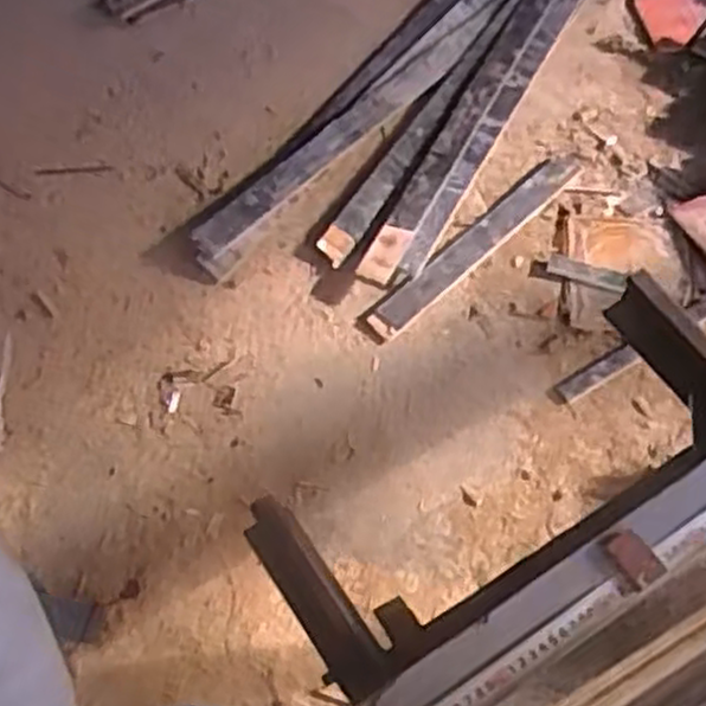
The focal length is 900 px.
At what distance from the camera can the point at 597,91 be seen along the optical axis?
6.738 feet

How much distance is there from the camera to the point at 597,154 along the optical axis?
76.40 inches

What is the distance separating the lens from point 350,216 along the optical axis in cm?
181.5

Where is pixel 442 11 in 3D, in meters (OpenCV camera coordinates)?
(0.205, -0.773, 2.063)

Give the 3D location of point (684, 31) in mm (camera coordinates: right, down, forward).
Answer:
(779, -753, 2105)

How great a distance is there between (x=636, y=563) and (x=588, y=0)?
1.818 meters

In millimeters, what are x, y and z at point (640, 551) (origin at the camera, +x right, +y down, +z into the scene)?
(226, 156, 688)

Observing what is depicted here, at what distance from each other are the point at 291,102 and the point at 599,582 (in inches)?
57.92

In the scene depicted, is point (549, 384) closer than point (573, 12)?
Yes

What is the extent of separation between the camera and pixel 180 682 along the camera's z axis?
1382mm

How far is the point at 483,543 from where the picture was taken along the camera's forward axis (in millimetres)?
1527

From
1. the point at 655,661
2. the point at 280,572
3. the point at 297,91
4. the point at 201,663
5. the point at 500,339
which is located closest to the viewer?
the point at 655,661

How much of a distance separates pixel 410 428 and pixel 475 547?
0.821 ft

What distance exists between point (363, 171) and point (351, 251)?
20.6 cm

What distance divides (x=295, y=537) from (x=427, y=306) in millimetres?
974

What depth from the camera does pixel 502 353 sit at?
171.5 cm

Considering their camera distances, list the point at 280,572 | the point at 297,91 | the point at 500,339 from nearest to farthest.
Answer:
1. the point at 280,572
2. the point at 500,339
3. the point at 297,91

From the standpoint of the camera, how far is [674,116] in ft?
6.516

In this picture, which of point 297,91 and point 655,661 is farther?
point 297,91

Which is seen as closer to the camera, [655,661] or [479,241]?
[655,661]

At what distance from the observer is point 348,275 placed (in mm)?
1758

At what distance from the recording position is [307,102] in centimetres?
193.2

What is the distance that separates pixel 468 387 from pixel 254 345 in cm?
41.2
